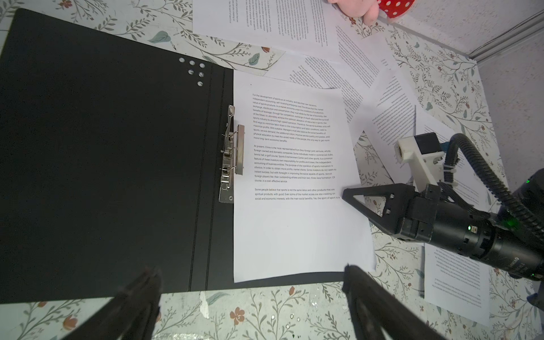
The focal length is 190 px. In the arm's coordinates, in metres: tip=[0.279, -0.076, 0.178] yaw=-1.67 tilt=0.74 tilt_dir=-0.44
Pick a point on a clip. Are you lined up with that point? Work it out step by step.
Clip: pixel (231, 153)
Where the gripper would land if it went straight down: (215, 238)
Offset right in the picture ≈ 0.015 m
Offset up in the picture ≈ 0.110 m
Picture right, in the arm's axes = (cos(yaw), sin(yaw)) = (cos(-1.67), sin(-1.67)) = (-0.099, -0.995)
Picture up, in the arm's axes = (-sin(yaw), cos(yaw)) = (0.995, -0.099)
Move = offset right * picture right + offset up * picture up = 0.015 * (-0.099, -0.995) + 0.110 * (0.995, -0.099) = (0.108, -0.026) m
New position = tip + move = (0.279, -0.076) + (0.108, -0.026) = (0.387, -0.102) m
Distance to move = sqrt(0.108^2 + (-0.026)^2) = 0.111 m
Lined up (within 0.02 m)? 0.111 >= 0.02, so no
